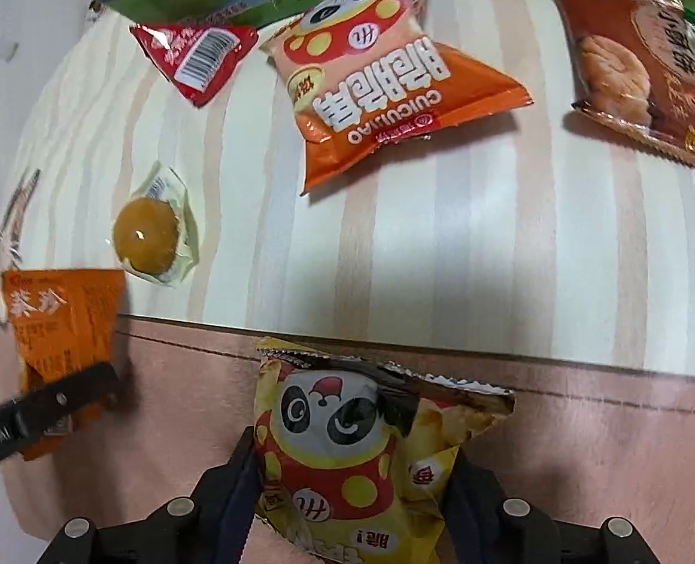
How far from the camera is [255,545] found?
133 millimetres

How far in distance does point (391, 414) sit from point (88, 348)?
15.6 cm

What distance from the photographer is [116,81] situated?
20.7 centimetres

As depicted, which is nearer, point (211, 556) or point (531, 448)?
point (211, 556)

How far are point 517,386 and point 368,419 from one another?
51 millimetres

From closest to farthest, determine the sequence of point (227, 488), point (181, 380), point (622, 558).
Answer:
point (622, 558)
point (227, 488)
point (181, 380)

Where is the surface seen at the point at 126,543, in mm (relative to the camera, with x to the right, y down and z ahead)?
(-50, 56, 55)

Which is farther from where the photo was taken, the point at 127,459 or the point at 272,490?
the point at 127,459

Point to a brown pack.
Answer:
[643, 66]

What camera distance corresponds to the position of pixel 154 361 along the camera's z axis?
0.163 m

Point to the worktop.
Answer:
(409,246)

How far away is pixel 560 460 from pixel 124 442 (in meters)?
0.211

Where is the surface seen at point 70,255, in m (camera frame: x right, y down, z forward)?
(-0.183, -0.025, 0.195)

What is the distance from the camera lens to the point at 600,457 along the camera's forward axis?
88 mm

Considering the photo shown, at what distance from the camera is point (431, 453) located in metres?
0.080

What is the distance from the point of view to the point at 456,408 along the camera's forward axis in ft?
0.264

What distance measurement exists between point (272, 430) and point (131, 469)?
0.457 feet

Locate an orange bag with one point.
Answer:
(385,84)

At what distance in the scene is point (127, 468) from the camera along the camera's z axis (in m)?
0.163

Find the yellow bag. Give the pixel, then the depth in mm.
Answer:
[367,461], 80 mm

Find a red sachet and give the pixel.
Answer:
[197, 56]

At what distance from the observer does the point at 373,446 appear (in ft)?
0.267
